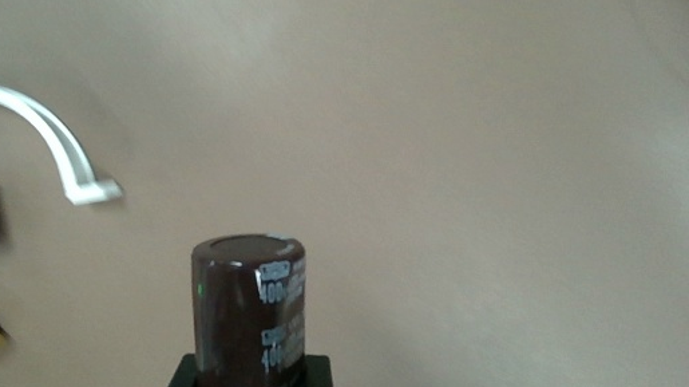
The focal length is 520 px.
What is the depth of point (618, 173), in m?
0.34
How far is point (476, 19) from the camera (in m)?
0.34
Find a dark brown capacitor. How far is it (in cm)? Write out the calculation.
Location: (249, 359)
Edge pixels: (195, 360), (303, 360)
Size in the image = 303 - 195 = 108 px
True size ≈ 2.8 cm
Depth = focal length × true size / size in the image = 520 × 2.8 / 108 = 13.5 cm
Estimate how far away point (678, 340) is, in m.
0.35
